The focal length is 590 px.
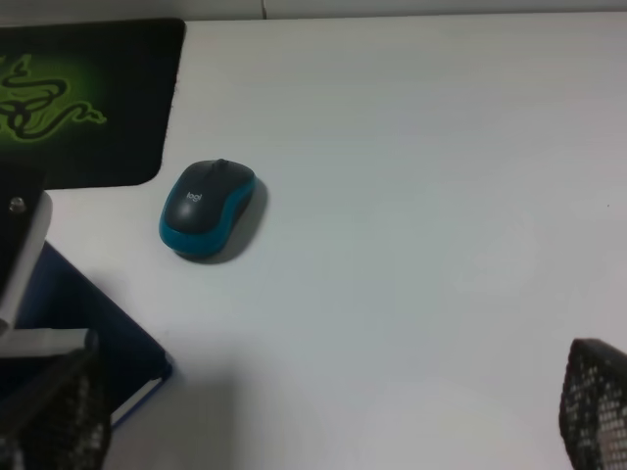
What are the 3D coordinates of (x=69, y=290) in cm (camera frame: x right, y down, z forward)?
(-17.4, 3.7, 42.7)

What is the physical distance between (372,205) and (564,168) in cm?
15.6

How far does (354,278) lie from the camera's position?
0.427 m

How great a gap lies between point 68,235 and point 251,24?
288 millimetres

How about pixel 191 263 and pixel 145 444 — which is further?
pixel 191 263

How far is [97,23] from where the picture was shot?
23.97 inches

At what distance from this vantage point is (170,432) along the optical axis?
370 millimetres

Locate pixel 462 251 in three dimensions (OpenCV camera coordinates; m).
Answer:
(0.111, 0.009, 0.434)

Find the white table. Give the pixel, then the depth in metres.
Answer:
[412,195], 0.469 metres

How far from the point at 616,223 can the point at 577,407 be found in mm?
371

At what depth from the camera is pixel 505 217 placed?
0.450 metres

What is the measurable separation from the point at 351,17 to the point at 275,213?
0.257 m

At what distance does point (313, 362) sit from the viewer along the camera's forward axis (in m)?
0.390

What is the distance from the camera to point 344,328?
1.325ft

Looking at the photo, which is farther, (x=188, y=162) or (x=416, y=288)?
(x=188, y=162)

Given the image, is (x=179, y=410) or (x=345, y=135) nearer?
(x=179, y=410)

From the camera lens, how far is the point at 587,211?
447mm

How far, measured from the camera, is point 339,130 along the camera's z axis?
0.515 m
